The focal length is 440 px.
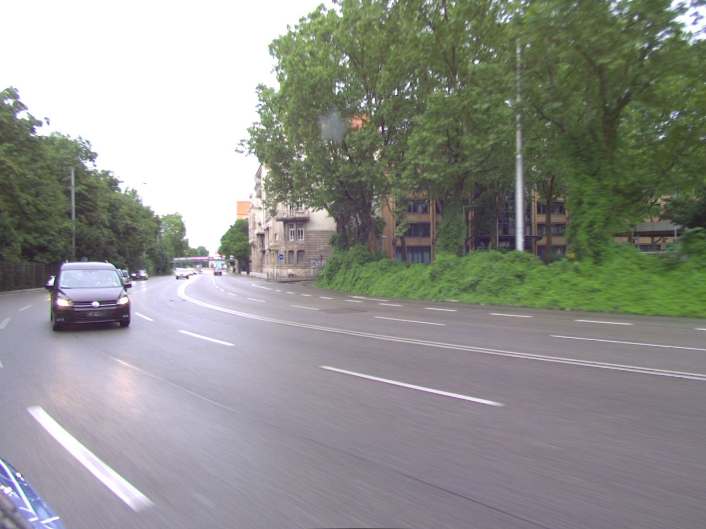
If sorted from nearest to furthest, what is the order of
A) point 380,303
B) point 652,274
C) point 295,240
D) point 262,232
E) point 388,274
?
point 652,274
point 380,303
point 388,274
point 295,240
point 262,232

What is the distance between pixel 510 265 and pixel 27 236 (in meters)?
36.6

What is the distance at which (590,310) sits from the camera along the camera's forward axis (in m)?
16.5

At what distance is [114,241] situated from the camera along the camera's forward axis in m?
65.6

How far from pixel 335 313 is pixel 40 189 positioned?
35.2m

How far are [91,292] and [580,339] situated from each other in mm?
12606

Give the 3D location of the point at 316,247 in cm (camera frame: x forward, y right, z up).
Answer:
(5834, -474, 225)

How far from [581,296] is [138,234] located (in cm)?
7982

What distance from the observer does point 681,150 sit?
822 inches

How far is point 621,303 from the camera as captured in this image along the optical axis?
634 inches

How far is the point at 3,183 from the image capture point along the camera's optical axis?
30.1m

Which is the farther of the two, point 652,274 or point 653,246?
point 653,246

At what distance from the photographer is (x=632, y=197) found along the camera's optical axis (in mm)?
20246

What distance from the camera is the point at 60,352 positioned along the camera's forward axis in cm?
846

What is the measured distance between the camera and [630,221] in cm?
1966

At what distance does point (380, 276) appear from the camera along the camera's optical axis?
29.2 metres

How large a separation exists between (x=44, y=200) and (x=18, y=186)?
6.48 meters

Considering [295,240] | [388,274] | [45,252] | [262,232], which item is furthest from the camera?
[262,232]

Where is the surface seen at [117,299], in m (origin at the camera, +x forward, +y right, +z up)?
(12.87, -6.78, -0.98)

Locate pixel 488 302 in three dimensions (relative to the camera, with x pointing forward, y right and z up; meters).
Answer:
(19.97, 6.20, -1.69)

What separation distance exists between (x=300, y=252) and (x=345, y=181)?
1173 inches

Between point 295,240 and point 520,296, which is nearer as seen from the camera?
point 520,296

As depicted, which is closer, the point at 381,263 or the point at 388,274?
the point at 388,274
